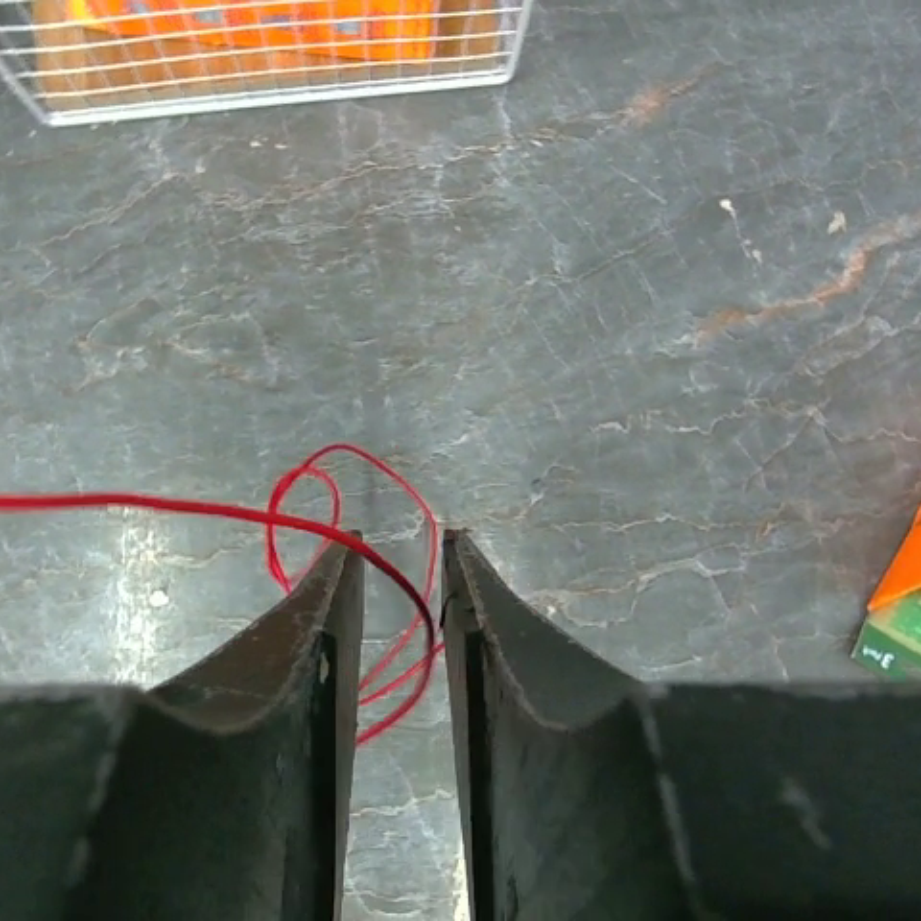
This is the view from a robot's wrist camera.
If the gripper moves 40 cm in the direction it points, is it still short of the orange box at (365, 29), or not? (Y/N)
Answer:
N
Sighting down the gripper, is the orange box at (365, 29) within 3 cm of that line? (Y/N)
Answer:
Y
